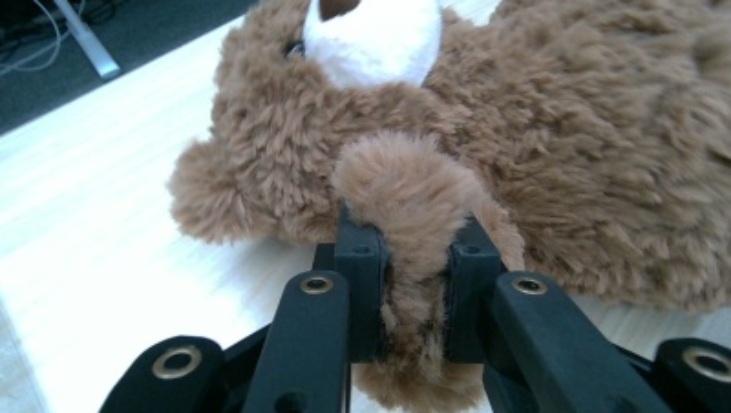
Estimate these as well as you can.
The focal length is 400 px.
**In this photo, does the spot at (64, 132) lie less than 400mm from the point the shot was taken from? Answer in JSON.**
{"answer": true}

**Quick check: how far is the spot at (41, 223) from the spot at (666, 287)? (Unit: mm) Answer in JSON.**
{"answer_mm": 321}

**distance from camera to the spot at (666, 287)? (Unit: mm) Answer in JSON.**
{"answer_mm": 134}

